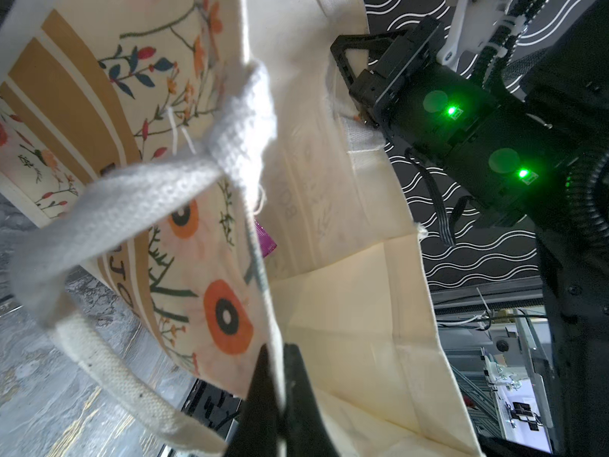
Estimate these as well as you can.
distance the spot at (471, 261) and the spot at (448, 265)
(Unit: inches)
approx. 1.6 in
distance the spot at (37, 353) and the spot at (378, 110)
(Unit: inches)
approx. 15.5 in
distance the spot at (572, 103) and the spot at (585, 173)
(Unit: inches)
approx. 1.5 in
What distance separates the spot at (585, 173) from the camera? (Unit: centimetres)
approx. 16.1 cm
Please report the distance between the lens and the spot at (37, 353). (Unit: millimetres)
approx. 247 mm
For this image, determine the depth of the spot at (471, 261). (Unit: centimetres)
approx. 52.7 cm
